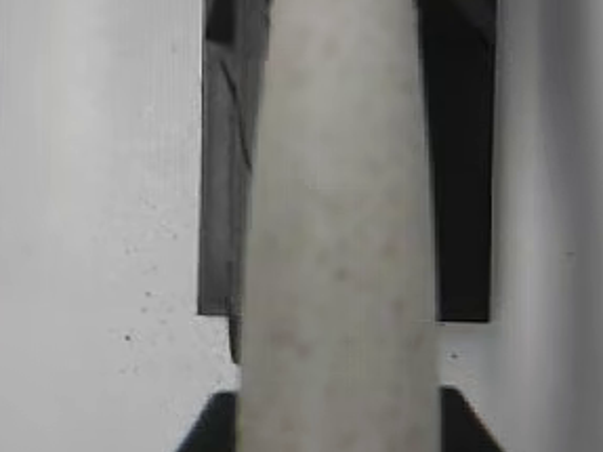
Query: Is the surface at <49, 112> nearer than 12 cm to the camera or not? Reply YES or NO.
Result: NO.
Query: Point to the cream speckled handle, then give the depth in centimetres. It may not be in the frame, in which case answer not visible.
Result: <333, 194>, 7.6 cm
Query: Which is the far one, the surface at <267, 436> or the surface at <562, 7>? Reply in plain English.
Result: The surface at <562, 7> is the farther one.
